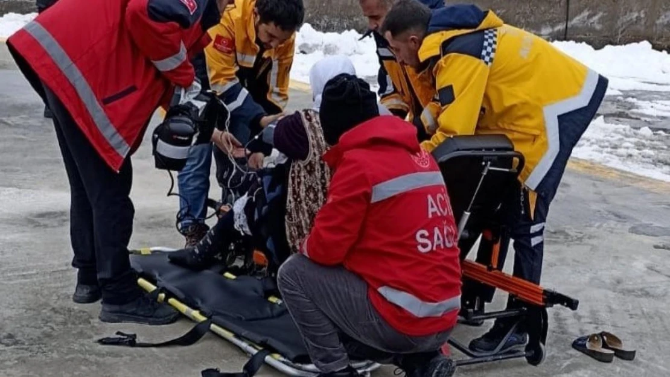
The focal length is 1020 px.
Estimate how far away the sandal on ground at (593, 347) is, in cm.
421.1
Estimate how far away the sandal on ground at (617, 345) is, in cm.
421.5
